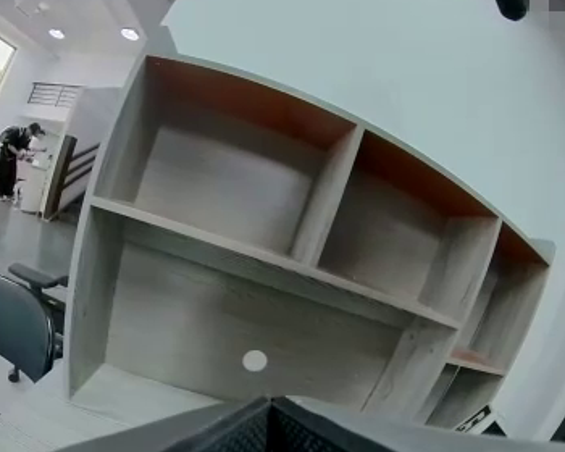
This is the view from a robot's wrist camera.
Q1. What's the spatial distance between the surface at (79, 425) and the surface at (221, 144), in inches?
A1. 20.8 inches

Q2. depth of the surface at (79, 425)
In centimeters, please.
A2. 22.1 centimeters

